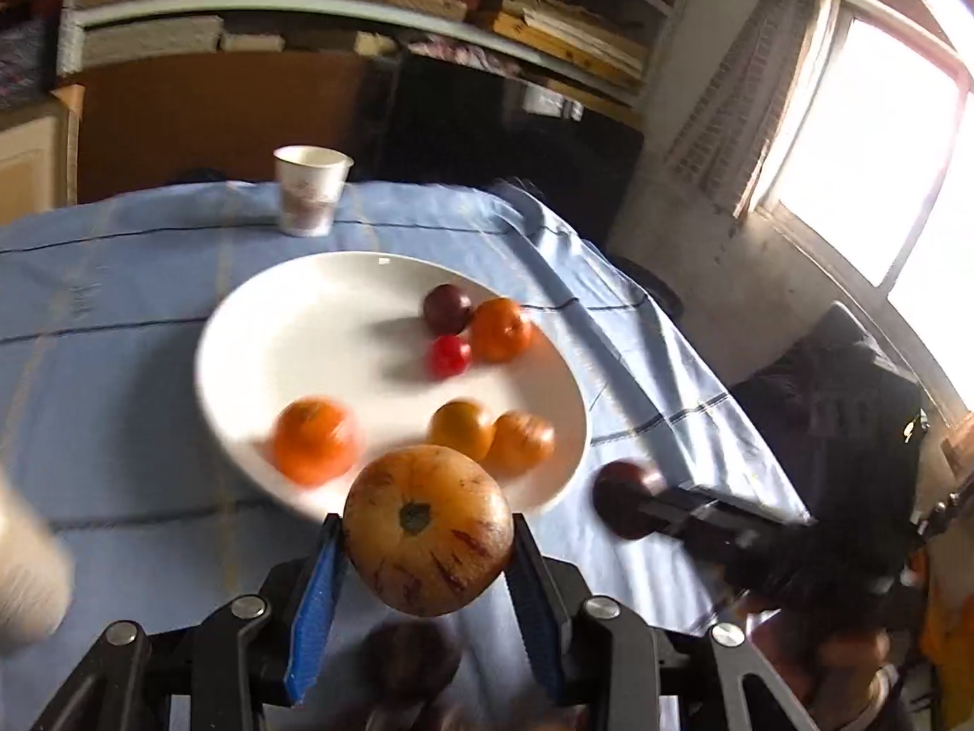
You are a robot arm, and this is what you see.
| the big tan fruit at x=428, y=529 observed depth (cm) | 10.2 |
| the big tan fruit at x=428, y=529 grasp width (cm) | 4.5 |
